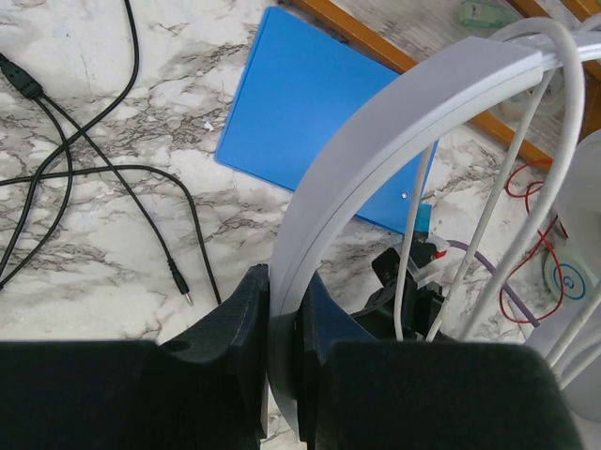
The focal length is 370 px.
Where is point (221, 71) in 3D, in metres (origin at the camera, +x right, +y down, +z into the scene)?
(-0.076, -0.146, 0.338)

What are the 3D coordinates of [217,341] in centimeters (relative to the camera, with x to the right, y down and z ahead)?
(-1.8, 2.3, 7.6)

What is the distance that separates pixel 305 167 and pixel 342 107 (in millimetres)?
75

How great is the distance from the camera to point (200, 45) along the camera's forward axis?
0.329 meters

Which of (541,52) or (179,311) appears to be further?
(179,311)

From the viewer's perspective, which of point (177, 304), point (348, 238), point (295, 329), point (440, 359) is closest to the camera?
point (440, 359)

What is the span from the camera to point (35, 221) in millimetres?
287

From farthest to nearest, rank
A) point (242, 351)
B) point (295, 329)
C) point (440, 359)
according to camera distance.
point (295, 329), point (242, 351), point (440, 359)

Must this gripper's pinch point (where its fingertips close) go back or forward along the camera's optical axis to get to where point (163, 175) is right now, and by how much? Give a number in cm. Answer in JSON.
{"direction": "forward", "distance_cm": 17.0}

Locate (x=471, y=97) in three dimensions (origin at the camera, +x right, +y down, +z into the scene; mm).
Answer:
(33, -26, 72)

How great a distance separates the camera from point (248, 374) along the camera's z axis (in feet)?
0.266

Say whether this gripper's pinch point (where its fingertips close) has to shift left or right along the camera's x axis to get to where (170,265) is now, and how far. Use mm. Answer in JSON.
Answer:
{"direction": "left", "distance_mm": 112}

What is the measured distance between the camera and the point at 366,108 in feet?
0.310

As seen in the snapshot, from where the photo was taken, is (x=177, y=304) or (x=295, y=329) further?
(x=177, y=304)

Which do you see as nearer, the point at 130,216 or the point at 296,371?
the point at 296,371

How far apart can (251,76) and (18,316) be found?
0.925ft

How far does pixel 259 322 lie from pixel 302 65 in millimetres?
326

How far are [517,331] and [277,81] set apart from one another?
0.485 m

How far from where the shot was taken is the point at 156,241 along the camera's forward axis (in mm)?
325

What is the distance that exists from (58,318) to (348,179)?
1.027ft

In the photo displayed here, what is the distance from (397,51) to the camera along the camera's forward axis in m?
0.390

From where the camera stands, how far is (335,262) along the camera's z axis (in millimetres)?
402

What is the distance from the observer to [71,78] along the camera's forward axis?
29.1 cm

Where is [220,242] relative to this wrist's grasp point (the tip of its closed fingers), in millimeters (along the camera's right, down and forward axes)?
(-72, -7, 199)

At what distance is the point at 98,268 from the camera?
0.307 meters

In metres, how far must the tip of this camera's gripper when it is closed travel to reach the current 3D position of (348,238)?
0.264

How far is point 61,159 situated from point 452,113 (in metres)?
0.314
